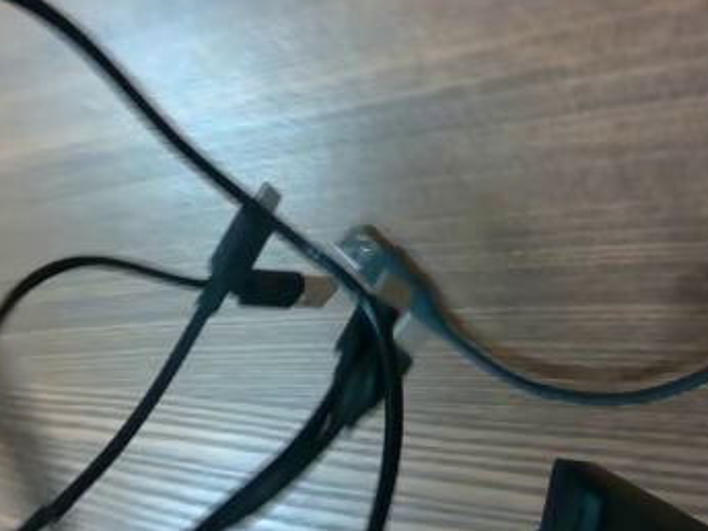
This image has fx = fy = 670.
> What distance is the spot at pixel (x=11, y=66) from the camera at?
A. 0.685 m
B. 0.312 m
B. 0.312 m
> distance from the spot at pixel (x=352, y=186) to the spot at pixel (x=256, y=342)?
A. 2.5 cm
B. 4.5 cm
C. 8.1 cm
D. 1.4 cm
C. 8.1 cm
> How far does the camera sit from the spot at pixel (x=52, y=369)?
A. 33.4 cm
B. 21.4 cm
A. 33.4 cm
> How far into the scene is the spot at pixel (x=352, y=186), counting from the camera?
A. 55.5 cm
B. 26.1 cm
B. 26.1 cm
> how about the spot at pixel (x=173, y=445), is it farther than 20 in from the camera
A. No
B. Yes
A. No
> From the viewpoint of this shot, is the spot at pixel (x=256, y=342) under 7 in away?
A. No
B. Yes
A. No
